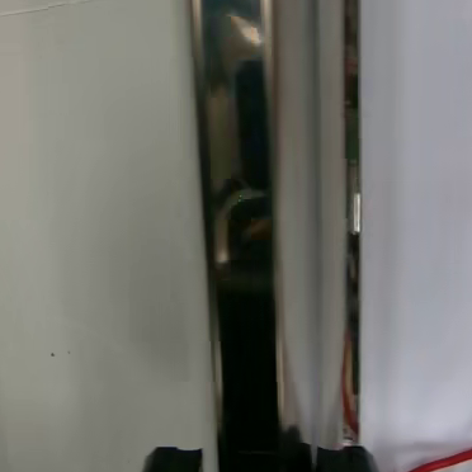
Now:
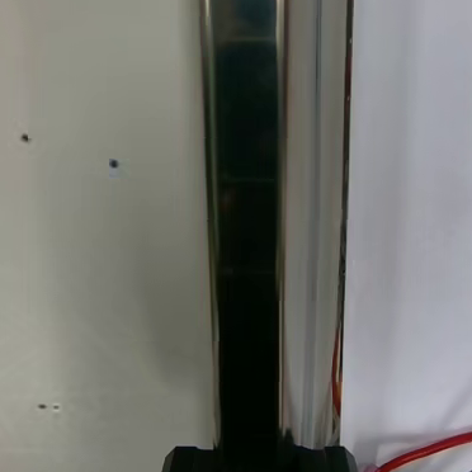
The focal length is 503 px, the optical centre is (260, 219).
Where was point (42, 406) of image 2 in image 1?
out of view
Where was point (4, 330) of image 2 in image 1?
out of view
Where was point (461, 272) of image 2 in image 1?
out of view
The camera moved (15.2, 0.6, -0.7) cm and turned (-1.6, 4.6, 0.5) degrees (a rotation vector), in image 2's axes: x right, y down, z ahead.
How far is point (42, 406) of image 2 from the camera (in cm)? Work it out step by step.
Match in image 1: out of view, so can't triangulate
Depth ≈ 11.9 cm
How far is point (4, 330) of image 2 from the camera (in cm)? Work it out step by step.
Match in image 1: out of view, so can't triangulate
Depth ≈ 11.4 cm
